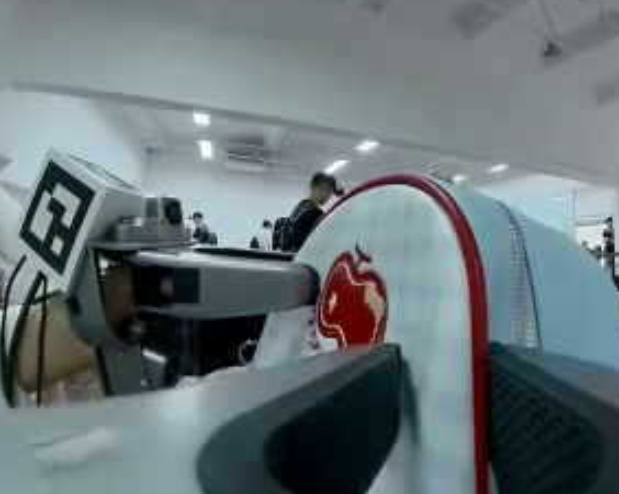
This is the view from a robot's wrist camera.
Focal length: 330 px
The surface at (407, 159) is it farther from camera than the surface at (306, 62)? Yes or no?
Yes.
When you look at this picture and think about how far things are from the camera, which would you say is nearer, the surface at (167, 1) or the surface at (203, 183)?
The surface at (167, 1).
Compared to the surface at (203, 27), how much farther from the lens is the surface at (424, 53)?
0.45 meters.
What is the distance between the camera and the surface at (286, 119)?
2.85 meters.
